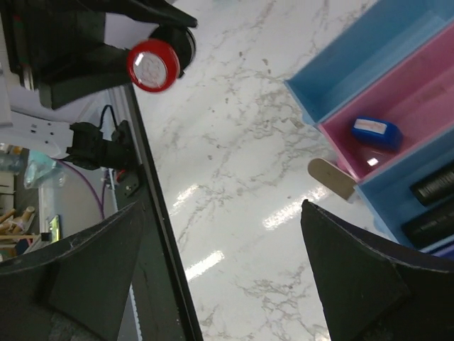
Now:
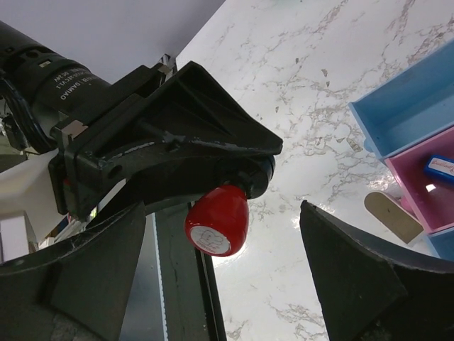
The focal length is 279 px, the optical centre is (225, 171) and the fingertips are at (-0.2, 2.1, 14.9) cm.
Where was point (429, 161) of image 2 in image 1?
[354, 123]
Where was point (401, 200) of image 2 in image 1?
[338, 162]
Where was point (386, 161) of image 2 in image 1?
[319, 127]
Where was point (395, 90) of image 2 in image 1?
[323, 66]
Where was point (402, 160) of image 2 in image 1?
[332, 124]
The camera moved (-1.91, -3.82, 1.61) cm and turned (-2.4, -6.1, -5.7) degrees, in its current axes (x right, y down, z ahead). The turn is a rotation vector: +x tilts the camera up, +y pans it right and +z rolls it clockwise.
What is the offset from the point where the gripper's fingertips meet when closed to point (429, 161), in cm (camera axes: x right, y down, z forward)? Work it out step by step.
In image 1: (354, 123)
Lens distortion: small
With the camera's turn undone = (354, 123) rotated by (2.4, 6.1, 5.7) degrees = (398, 123)
Disparity in y = 123 - 161 = -38 px
Pixels from centre = 123 - 171 = -48 px
Depth = (focal length * move down - pixels from centre * move ahead) / disparity = (279 * (-3.82) - (-48) * 1.61) / (-38) = (-1065.78 - (-77.28)) / (-38) = -988.5 / (-38) = 26.0 cm
Right of the camera ~ 19.3 cm
Down from the camera ~ -0.9 cm
From the fingertips = (right, down, depth) - fingertips = (19.3, -0.9, 26.0) - (-0.2, 2.1, 14.9) = (19.5, -3.0, 11.1) cm
Between the fingers? no
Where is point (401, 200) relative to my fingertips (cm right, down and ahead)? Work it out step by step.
In image 1: (338, 162)
Lens distortion: small
With the camera's turn undone = (338, 162) rotated by (2.4, 6.1, 5.7) degrees = (375, 163)
Disparity in y = 163 - 200 = -37 px
Pixels from centre = 163 - 171 = -8 px
Depth = (focal length * move down - pixels from centre * move ahead) / disparity = (279 * (-3.82) - (-8) * 1.61) / (-37) = (-1065.78 - (-12.88)) / (-37) = -1052.9 / (-37) = 28.5 cm
Right of the camera ~ 18.2 cm
Down from the camera ~ 3.1 cm
From the fingertips = (right, down, depth) - fingertips = (18.2, 3.1, 28.5) - (-0.2, 2.1, 14.9) = (18.4, 1.0, 13.6) cm
Between the fingers? no
